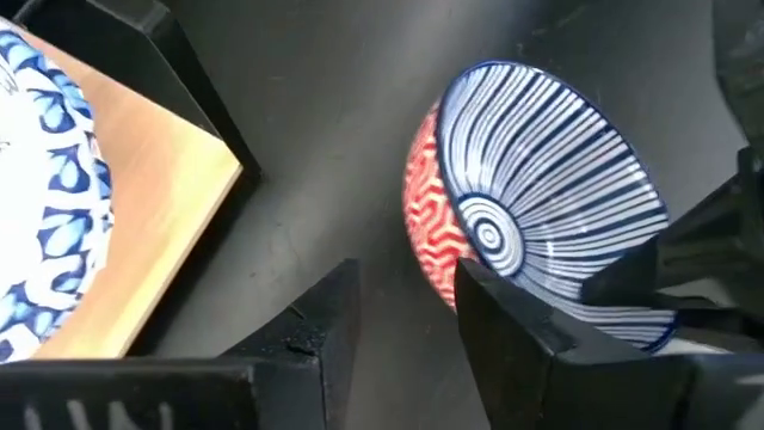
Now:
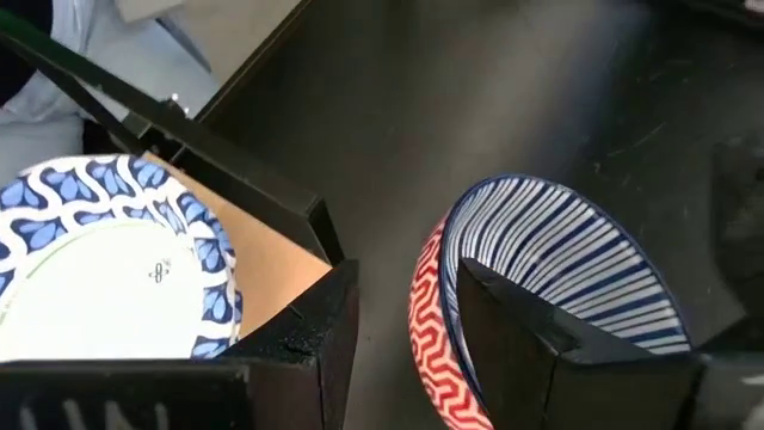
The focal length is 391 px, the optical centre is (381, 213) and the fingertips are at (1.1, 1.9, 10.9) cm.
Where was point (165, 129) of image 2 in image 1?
out of view
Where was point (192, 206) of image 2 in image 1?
[16, 48]
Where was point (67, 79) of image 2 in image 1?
out of view
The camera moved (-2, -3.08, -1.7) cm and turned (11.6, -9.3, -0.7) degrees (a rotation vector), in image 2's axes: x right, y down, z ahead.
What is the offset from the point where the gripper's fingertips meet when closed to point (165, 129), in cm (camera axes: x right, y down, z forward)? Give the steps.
In image 1: out of view, so can't triangulate
Depth by eye: about 16.4 cm
Right of the camera = (x - centre x) * depth / focal length = (165 - 381) * 16.4 / 391 = -9.1 cm
Down from the camera = (y - centre y) * depth / focal length = (129 - 213) * 16.4 / 391 = -3.5 cm
Offset = (right, down, depth) - fingertips = (-9.1, -3.5, 16.4) - (1.1, 1.9, 10.9) = (-10.2, -5.4, 5.5) cm
Between the fingers? no
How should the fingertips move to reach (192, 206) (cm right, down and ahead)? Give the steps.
In image 1: (16, 48)
Lens distortion: small
Corrected for the turn = (16, 48) rotated by (-11.6, 9.3, 0.7) degrees = (137, 145)
Shift in y = 145 - 206 = -61 px
Pixels from centre = 145 - 213 = -68 px
Depth = (focal length * move down - pixels from centre * move ahead) / shift = (391 * (-3.08) - (-68) * (-1.7)) / (-61) = (-1204.28 - 115.6) / (-61) = -1319.88 / (-61) = 21.6 cm
Right of the camera = (x - centre x) * depth / focal length = (192 - 381) * 21.6 / 391 = -10.4 cm
Down from the camera = (y - centre y) * depth / focal length = (206 - 213) * 21.6 / 391 = -0.4 cm
Offset = (right, down, depth) - fingertips = (-10.4, -0.4, 21.6) - (1.1, 1.9, 10.9) = (-11.5, -2.3, 10.7) cm
Between the fingers? no
